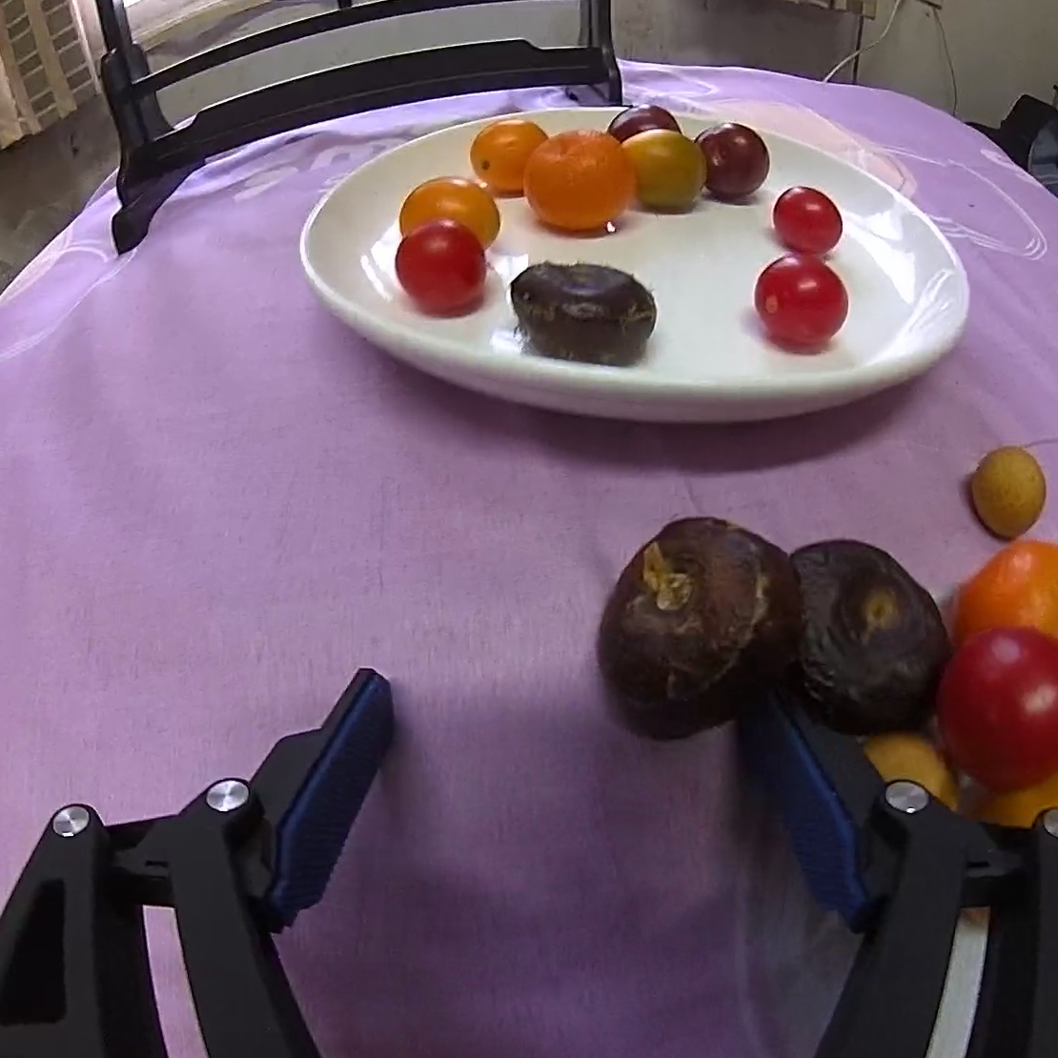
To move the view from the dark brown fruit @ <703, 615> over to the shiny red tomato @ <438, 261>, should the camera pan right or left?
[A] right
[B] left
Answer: [B] left
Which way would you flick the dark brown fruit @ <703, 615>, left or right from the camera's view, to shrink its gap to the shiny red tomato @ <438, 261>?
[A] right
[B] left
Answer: [B] left
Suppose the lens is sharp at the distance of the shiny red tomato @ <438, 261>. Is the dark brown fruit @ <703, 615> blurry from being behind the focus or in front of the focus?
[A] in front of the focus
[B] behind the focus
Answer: [A] in front of the focus
